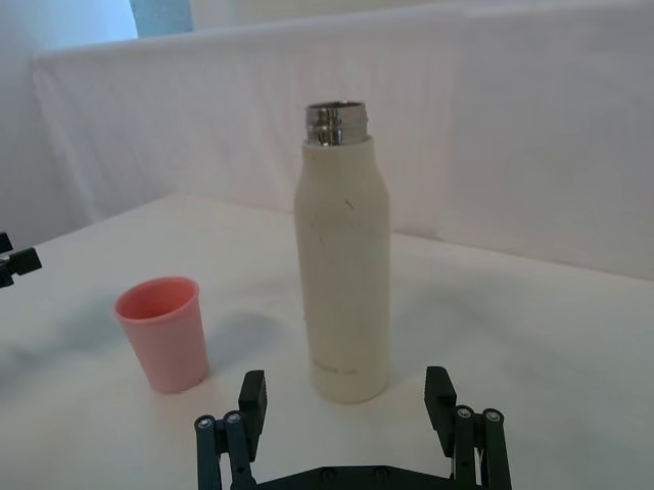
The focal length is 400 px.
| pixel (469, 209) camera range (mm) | 535 |
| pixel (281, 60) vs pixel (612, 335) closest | pixel (612, 335) |
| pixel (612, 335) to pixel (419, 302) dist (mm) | 182 |
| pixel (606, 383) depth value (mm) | 322 |
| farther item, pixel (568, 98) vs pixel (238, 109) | pixel (238, 109) |
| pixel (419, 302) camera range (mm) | 446 |
